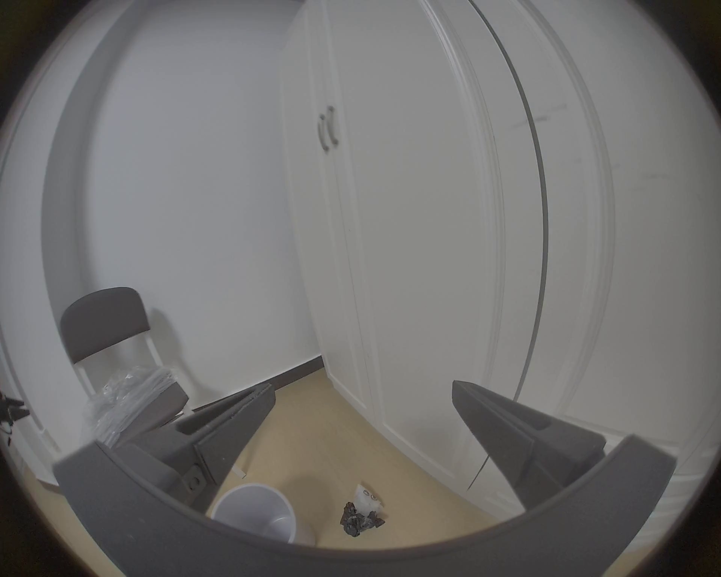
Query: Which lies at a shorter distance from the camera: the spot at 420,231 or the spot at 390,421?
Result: The spot at 420,231.
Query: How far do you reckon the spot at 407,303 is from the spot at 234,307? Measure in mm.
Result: Roughly 847 mm.
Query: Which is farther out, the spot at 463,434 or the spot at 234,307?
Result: The spot at 234,307.
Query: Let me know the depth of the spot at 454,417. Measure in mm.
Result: Roughly 325 mm.
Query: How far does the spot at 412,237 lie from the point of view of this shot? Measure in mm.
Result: Roughly 309 mm.
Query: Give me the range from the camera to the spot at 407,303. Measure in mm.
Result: Roughly 362 mm.
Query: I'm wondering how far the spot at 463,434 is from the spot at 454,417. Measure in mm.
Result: Roughly 47 mm.
